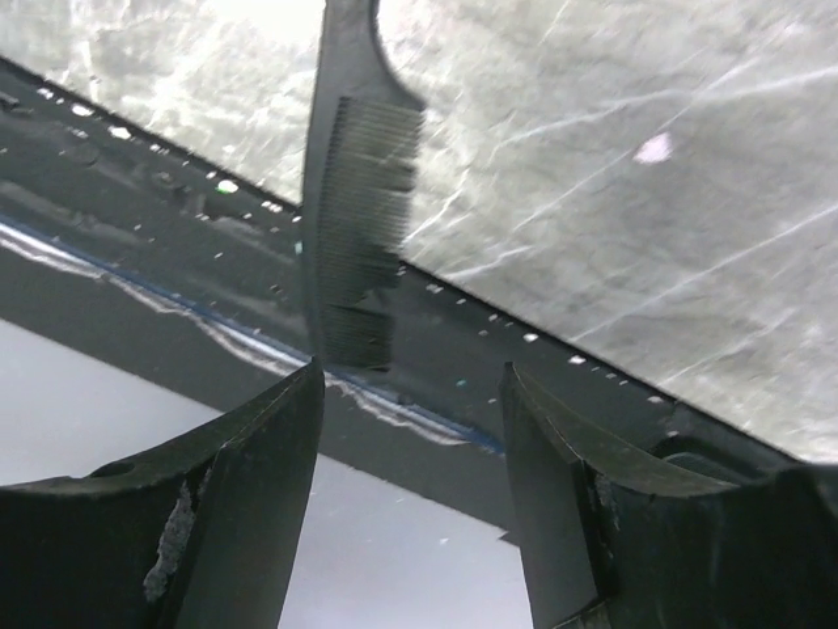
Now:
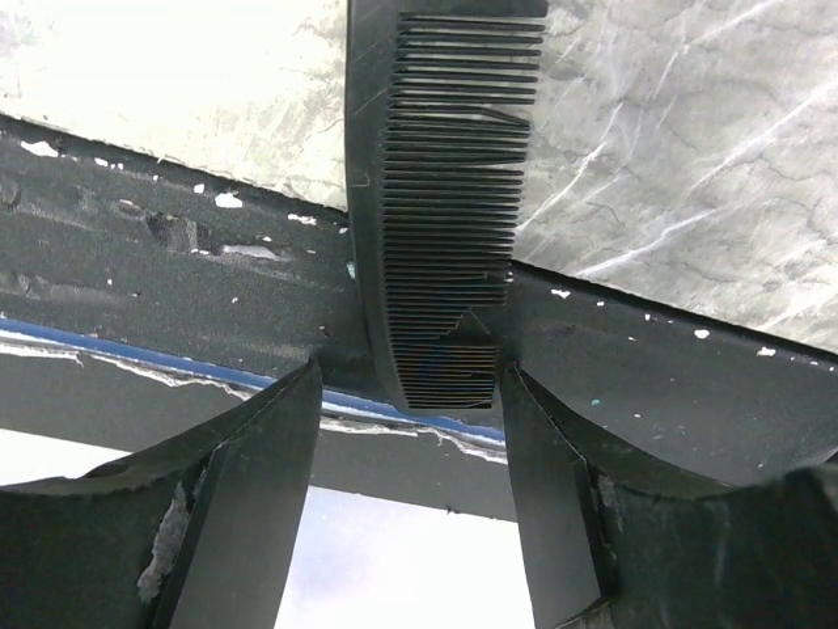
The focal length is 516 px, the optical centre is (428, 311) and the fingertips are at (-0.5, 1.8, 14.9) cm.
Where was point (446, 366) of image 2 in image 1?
[357, 334]
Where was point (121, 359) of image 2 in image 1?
[130, 284]
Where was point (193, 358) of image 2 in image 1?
[181, 295]
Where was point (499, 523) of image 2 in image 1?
[390, 486]
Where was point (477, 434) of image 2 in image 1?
[374, 393]
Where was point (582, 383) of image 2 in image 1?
[449, 363]
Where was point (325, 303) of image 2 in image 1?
[278, 268]
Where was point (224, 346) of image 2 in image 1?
[204, 289]
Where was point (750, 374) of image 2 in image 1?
[567, 378]
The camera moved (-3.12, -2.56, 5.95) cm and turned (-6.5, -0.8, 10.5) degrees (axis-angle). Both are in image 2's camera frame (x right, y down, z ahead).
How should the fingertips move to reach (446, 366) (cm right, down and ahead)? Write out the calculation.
Match in image 1: (357, 334)
Lens distortion: small
Corrected for the turn = (357, 334) rotated by (6.5, 0.8, -10.5) degrees = (364, 288)
Disparity in x = 364 - 446 = -82 px
Pixels from centre = 364 - 428 = -64 px
Depth = (focal length * move right - pixels from centre * move ahead) / disparity = (516 * (-3.12) - (-64) * 5.95) / (-82) = (-1609.92 - (-380.8)) / (-82) = -1229.12 / (-82) = 15.0 cm
Right of the camera = (x - centre x) * depth / focal length = (446 - 428) * 15.0 / 516 = 0.5 cm
Down from the camera = (y - centre y) * depth / focal length = (366 - 311) * 15.0 / 516 = 1.6 cm
Offset = (right, down, depth) - fingertips = (0.5, 1.6, 15.0) - (-0.5, 1.8, 14.9) = (1.0, -0.2, 0.1) cm
Would the fingertips close on that exact spot? yes
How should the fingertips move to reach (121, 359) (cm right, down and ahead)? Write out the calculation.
Match in image 1: (130, 284)
Lens distortion: small
Corrected for the turn = (130, 284) rotated by (6.5, 0.8, -10.5) degrees = (132, 280)
Disparity in y = 280 - 359 = -79 px
Pixels from centre = 280 - 311 = -31 px
Depth = (focal length * move down - pixels from centre * move ahead) / disparity = (516 * (-2.56) - (-31) * 5.95) / (-79) = (-1320.96 - (-184.45)) / (-79) = -1136.51 / (-79) = 14.4 cm
Right of the camera = (x - centre x) * depth / focal length = (121 - 428) * 14.4 / 516 = -8.6 cm
Down from the camera = (y - centre y) * depth / focal length = (359 - 311) * 14.4 / 516 = 1.3 cm
Offset = (right, down, depth) - fingertips = (-8.6, 1.3, 14.4) - (-0.5, 1.8, 14.9) = (-8.1, -0.5, -0.5) cm
Would the fingertips close on that exact spot? no
